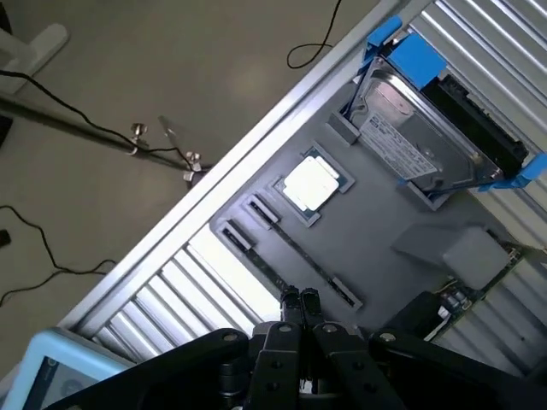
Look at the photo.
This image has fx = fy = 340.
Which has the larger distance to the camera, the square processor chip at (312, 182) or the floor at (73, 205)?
It's the floor.
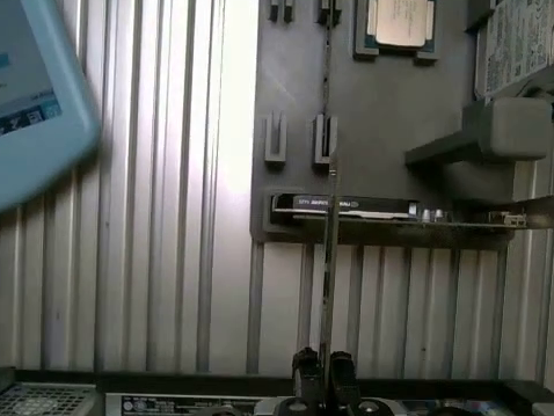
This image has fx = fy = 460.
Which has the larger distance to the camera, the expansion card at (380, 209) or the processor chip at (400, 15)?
It's the processor chip.
